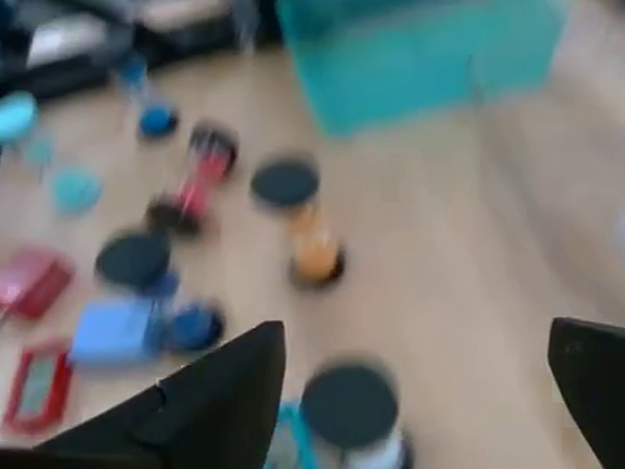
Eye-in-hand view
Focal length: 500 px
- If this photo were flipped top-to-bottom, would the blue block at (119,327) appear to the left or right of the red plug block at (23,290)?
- Right
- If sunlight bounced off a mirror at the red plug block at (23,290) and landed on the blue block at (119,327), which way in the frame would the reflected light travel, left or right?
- Right
